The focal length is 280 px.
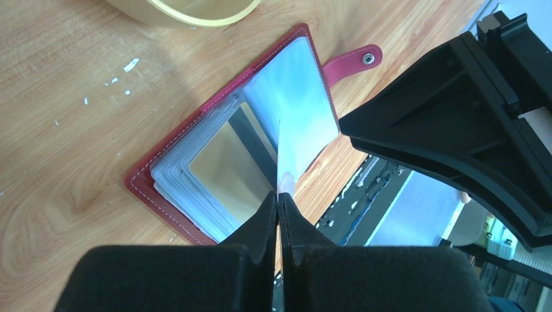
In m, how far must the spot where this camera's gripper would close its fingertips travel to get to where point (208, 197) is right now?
0.04

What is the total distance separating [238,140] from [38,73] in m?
0.10

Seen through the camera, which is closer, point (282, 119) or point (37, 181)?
point (37, 181)

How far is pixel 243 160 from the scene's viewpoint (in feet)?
0.58

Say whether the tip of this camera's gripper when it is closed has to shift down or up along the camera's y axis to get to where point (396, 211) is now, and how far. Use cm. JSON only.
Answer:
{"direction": "down", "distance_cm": 6.3}

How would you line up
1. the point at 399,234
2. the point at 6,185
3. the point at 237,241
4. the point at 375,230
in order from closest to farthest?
the point at 237,241, the point at 6,185, the point at 375,230, the point at 399,234

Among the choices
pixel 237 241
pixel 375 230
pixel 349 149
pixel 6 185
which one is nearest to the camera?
pixel 237 241

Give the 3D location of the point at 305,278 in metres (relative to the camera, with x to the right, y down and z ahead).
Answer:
(0.003, 0.015, 0.035)

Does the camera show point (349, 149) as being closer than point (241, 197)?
No

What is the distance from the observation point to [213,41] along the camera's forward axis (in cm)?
16.1

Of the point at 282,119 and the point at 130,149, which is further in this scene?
the point at 282,119

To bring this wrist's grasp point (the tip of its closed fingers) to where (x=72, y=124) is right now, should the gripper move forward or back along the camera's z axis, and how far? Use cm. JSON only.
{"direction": "back", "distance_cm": 2.4}

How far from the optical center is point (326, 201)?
0.952 ft

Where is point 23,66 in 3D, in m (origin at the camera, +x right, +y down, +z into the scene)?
(-0.101, -0.036, 0.109)

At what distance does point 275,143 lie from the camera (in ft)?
0.64

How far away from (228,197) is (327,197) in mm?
142

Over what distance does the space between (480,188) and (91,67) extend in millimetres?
202

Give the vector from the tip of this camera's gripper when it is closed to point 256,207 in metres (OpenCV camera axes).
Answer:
(-0.016, 0.015, 0.045)

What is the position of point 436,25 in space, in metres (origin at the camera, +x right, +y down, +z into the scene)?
(0.206, -0.177, 0.369)

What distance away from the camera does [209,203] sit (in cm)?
16.5

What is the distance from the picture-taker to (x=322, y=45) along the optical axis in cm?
22.6

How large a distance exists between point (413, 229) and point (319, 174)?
13.78 inches

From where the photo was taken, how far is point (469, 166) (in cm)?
12.5

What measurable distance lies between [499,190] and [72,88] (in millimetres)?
189

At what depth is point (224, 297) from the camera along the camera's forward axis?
1.21 inches

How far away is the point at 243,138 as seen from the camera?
17.2 centimetres

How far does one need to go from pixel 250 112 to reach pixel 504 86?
0.13 metres
